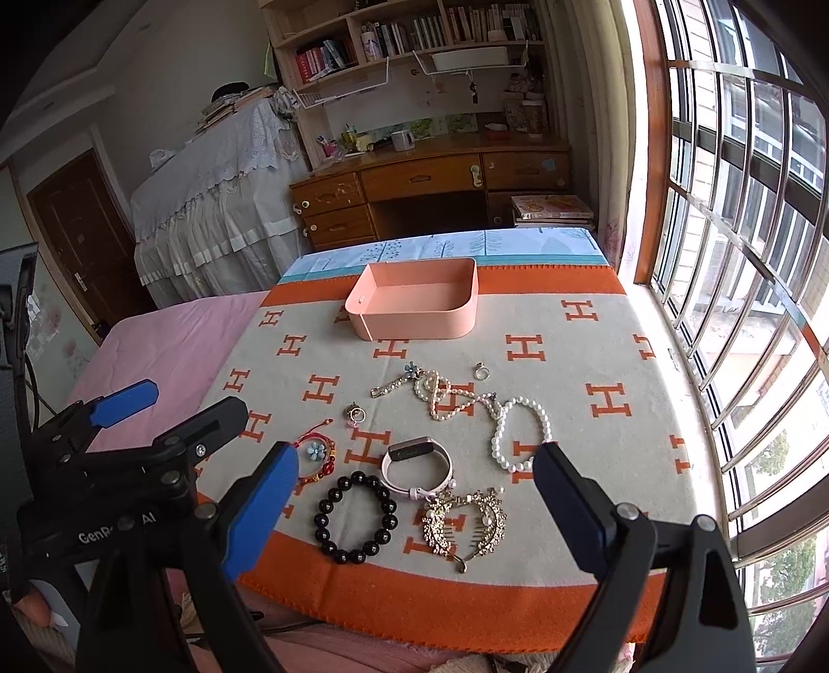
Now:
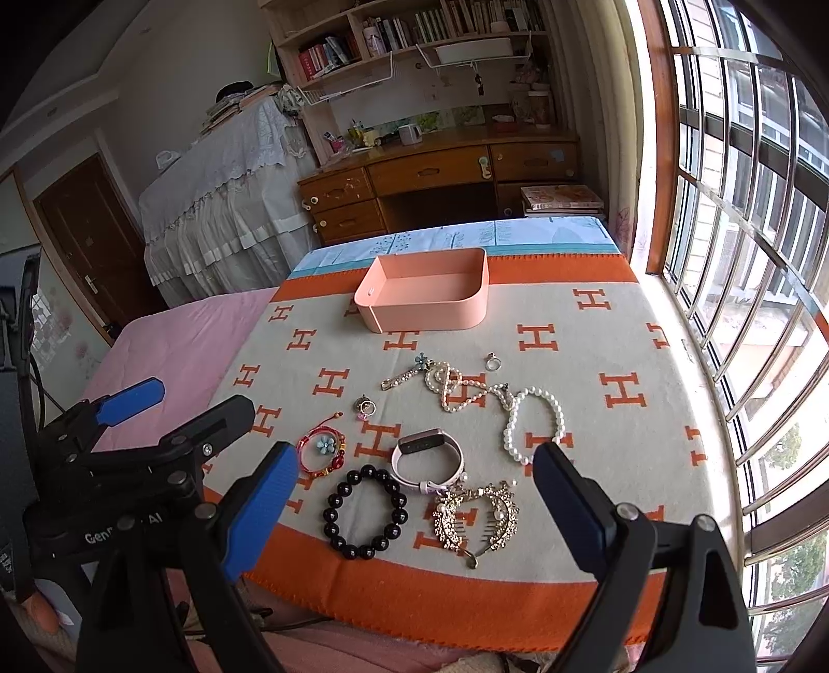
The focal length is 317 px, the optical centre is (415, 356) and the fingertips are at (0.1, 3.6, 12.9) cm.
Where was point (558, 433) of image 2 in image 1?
[544, 441]
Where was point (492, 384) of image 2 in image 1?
[481, 393]
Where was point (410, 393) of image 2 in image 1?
[399, 401]
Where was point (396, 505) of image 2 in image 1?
[386, 511]
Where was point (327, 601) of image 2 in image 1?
[319, 604]
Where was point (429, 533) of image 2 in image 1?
[418, 539]
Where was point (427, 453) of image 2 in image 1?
[417, 460]
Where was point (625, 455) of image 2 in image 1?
[610, 463]
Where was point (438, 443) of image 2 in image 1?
[427, 451]
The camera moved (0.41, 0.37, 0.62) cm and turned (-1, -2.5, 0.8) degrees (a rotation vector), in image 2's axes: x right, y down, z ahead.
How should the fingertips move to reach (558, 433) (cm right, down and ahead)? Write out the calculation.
Match in image 1: (544, 441)
Lens distortion: small
With the camera's turn undone = (544, 441) rotated by (1, 2.5, -0.8) degrees = (561, 435)
Disparity in x = 561 - 558 = 3 px, too small to triangulate
Estimated depth ~ 27.2 cm
Right of the camera ~ 13.4 cm
Down from the camera ~ 7.2 cm
Offset = (right, down, depth) - fingertips = (13.4, 7.2, 27.2) - (0.1, 3.6, 12.9) = (13.3, 3.6, 14.3) cm
Between the fingers? no
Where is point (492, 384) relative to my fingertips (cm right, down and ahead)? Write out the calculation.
Match in image 1: (481, 393)
Lens distortion: small
With the camera's turn undone = (481, 393) rotated by (1, 2.5, -0.8) degrees = (496, 387)
Disparity in x = 496 - 492 = 4 px, too small to triangulate
Estimated depth ~ 33.4 cm
Right of the camera ~ 8.3 cm
Down from the camera ~ 3.0 cm
Offset = (right, down, depth) - fingertips = (8.3, 3.0, 33.4) - (0.1, 3.6, 12.9) = (8.2, -0.6, 20.5) cm
Between the fingers? no
